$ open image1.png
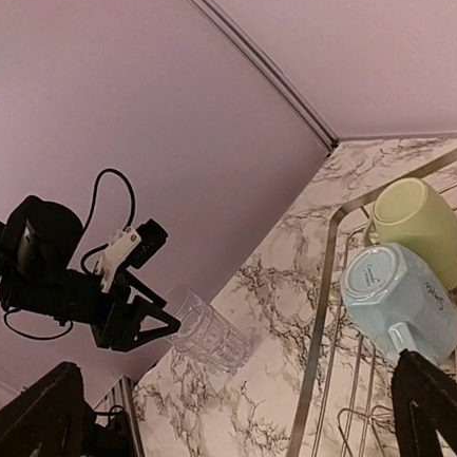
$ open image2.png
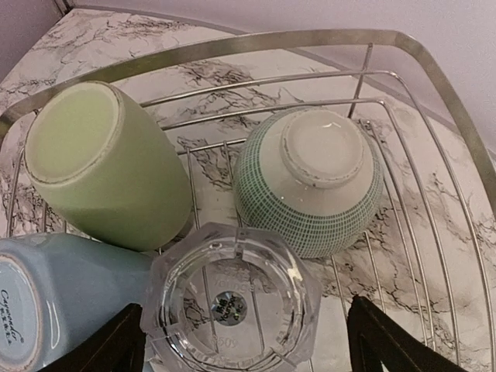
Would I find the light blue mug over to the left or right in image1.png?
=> Right.
